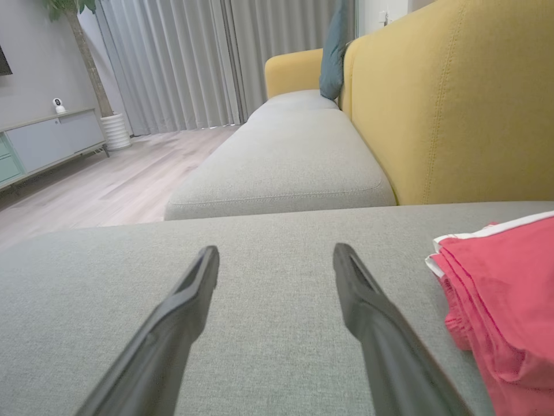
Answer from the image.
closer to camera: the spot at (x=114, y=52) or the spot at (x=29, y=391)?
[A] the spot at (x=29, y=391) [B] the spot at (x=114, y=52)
A
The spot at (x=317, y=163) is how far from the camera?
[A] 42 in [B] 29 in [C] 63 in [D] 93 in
B
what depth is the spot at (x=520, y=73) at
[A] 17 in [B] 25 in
A
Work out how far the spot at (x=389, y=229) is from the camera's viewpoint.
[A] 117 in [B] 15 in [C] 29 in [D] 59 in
B
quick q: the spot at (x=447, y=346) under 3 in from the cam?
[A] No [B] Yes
A
